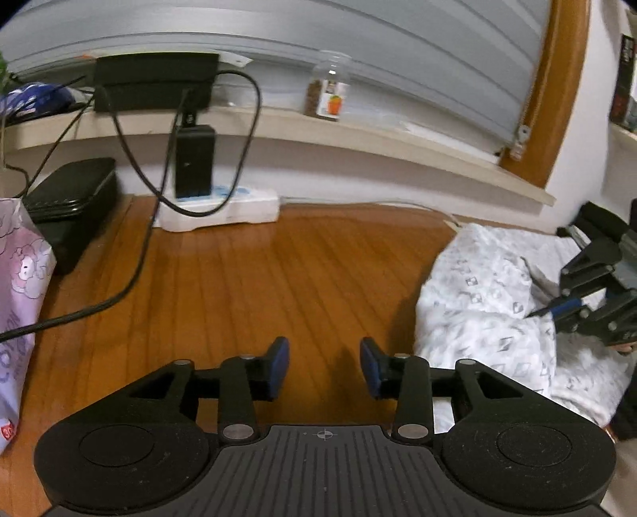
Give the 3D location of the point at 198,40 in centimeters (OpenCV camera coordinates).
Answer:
(-15.8, -28.9, 26.1)

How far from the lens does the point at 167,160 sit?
0.183 m

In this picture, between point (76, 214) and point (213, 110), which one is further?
point (213, 110)

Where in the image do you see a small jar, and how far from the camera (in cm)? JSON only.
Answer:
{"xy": [329, 94], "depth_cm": 29.5}

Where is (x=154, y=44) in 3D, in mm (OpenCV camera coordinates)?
(-211, -280, 238)

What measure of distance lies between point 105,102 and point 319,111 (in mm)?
232

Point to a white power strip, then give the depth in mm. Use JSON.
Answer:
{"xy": [251, 210], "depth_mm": 289}

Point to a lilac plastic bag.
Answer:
[20,302]

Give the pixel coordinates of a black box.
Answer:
(72, 203)

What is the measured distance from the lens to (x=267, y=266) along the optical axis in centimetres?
24.6

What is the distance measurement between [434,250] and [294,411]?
0.274m

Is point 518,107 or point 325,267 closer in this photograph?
point 325,267

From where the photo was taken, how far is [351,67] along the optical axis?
35.6cm

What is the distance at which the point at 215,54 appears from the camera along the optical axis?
0.208m

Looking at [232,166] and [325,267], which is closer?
[325,267]

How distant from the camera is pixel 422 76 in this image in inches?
15.57

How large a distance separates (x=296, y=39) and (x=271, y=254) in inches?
11.70

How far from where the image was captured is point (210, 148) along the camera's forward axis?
0.781 feet

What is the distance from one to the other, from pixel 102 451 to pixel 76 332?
5.66 inches

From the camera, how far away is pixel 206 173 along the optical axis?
25.1cm

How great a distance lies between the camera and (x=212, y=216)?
26.7 cm
